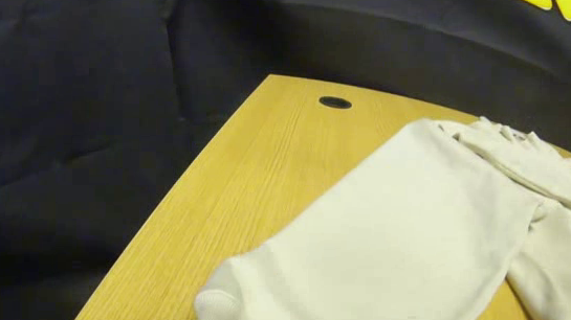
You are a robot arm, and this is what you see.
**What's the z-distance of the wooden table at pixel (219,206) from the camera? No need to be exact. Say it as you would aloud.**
twenty-five centimetres

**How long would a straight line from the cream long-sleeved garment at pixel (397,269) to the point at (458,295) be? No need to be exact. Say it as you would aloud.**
five centimetres

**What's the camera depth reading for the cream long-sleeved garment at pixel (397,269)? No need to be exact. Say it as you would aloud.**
twenty centimetres

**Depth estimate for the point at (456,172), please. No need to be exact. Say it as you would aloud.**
thirty-three centimetres

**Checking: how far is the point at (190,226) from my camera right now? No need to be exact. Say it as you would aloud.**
twenty-three centimetres

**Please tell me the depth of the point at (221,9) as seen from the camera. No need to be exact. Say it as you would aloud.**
sixty-two centimetres

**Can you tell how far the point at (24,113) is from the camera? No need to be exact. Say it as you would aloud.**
forty-four centimetres

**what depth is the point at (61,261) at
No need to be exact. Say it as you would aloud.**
fifty-seven centimetres

